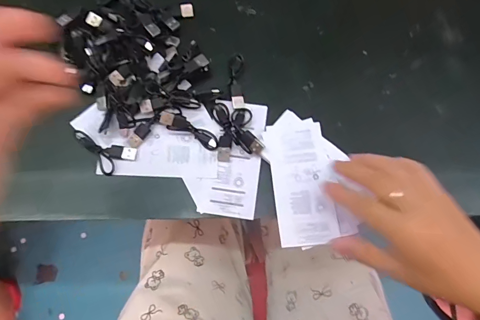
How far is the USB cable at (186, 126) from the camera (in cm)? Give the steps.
Edges: (159, 114), (218, 144)
Real span: about 6.6 cm
Span in the image = sqrt((218 - 159)^2 + (144 - 114)^2) = 66 px
Focal length: about 350 px
Distance = focal length * real span / span in the image = 350 * 6.6 / 66 = 35.0 cm
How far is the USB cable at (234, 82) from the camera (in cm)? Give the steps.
Edges: (236, 54), (237, 108)
Real span: about 5.8 cm
Span in the image = sqrt((237 - 236)^2 + (108 - 54)^2) = 54 px
Distance = focal length * real span / span in the image = 350 * 5.8 / 54 = 37.6 cm
